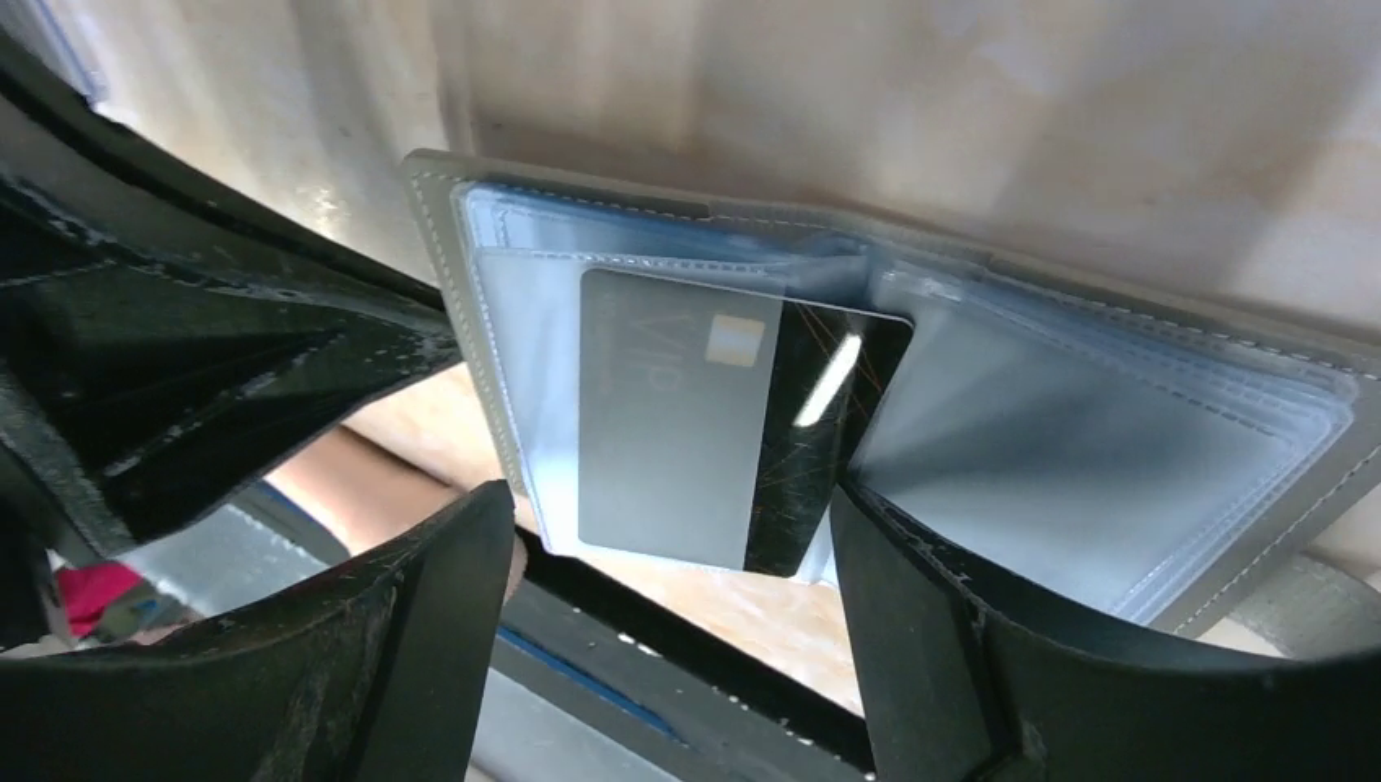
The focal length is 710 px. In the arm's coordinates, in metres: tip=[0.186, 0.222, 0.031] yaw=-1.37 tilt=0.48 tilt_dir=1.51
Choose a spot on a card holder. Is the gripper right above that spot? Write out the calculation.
Card holder: at (1124, 435)
Where the gripper would land: (682, 477)
Gap right in the image ≈ 0.072 m
Gap up in the image ≈ 0.038 m
Image right, in the arm's axes = (cos(yaw), sin(yaw)) = (cos(-1.37), sin(-1.37)) = (0.199, -0.980)
Image up, in the arm's axes = (-sin(yaw), cos(yaw)) = (0.980, 0.199)
Move = gap right × image right + gap up × image up = 0.072 × (0.199, -0.980) + 0.038 × (0.980, 0.199) = (0.052, -0.063) m
Goal = tip + move = (0.186, 0.222) + (0.052, -0.063) = (0.238, 0.159) m
Length of the move = √(0.052² + (-0.063)²) = 0.082 m
Lined up (within 0.02 m)? 0.082 ≥ 0.02, so no
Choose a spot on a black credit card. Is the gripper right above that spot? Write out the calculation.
Black credit card: at (735, 378)
Where the gripper would land: (682, 477)
Gap right in the image ≈ 0.009 m
Gap up in the image ≈ 0.031 m
Image right, in the arm's axes = (cos(yaw), sin(yaw)) = (cos(-1.37), sin(-1.37)) = (0.199, -0.980)
Image up, in the arm's axes = (-sin(yaw), cos(yaw)) = (0.980, 0.199)
Move = gap right × image right + gap up × image up = 0.009 × (0.199, -0.980) + 0.031 × (0.980, 0.199) = (0.032, -0.003) m
Goal = tip + move = (0.186, 0.222) + (0.032, -0.003) = (0.218, 0.219) m
Length of the move = √(0.032² + (-0.003)²) = 0.032 m
Lined up (within 0.02 m)? 0.032 ≥ 0.02, so no
